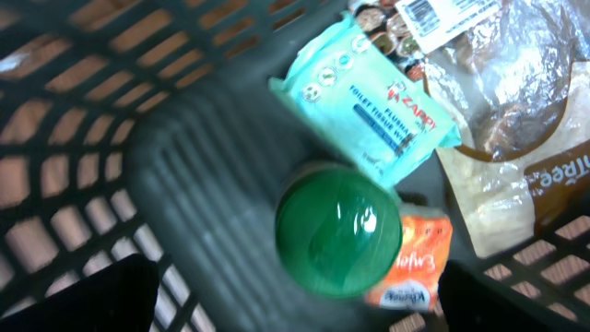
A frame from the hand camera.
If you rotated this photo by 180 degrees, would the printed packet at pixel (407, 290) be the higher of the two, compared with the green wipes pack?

Yes

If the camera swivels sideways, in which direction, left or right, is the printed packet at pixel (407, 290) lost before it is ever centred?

Left

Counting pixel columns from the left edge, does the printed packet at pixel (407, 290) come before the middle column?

No

